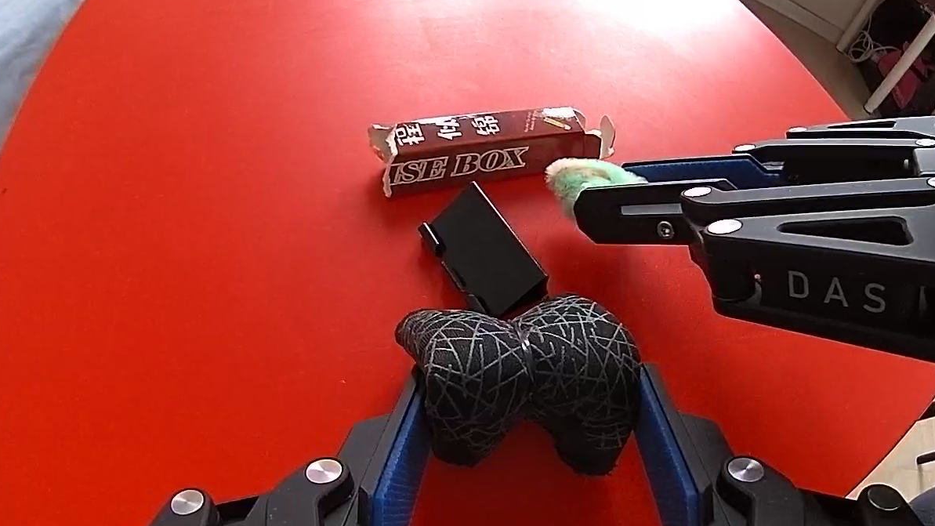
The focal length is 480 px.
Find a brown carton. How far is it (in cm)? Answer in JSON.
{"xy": [478, 148], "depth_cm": 16.7}
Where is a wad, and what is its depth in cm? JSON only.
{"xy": [579, 180], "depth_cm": 15.6}
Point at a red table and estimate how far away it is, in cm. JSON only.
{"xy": [215, 82], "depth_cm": 17.6}
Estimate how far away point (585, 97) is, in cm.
21.8
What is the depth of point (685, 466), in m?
0.080
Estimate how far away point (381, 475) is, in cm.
7.8
